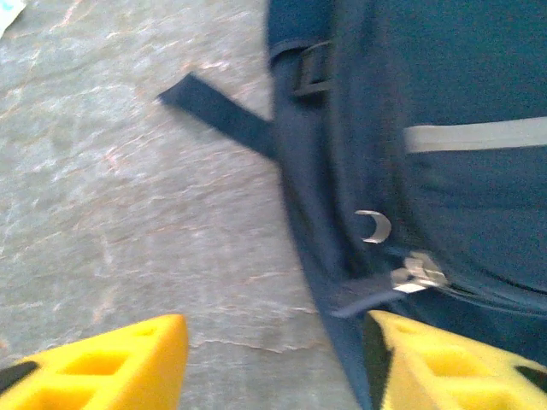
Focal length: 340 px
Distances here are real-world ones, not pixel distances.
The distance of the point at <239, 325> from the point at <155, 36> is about 241 millimetres.
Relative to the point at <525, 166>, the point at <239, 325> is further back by 44 millimetres.
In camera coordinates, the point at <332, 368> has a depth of 185 millimetres.
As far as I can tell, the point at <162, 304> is 208 millimetres from the camera.
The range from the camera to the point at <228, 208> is 223 millimetres.
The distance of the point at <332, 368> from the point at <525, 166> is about 140 millimetres.
